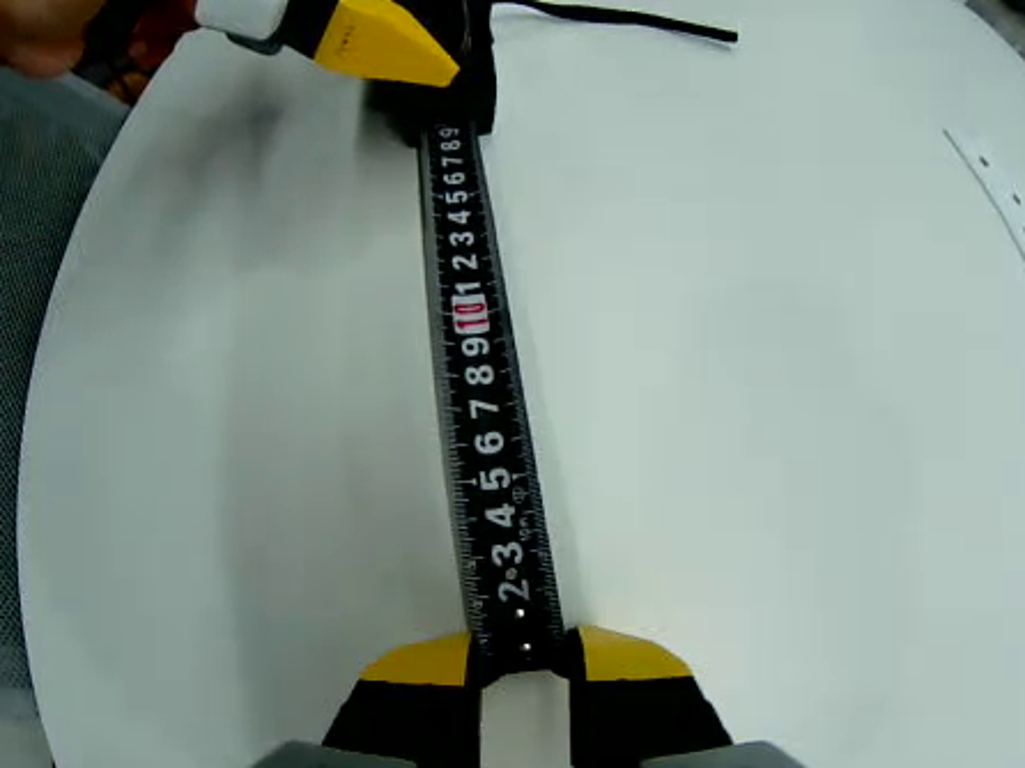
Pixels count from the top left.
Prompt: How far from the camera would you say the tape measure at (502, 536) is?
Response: Approx. 11.4 centimeters

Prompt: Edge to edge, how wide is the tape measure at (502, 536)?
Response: Approx. 2.1 centimeters

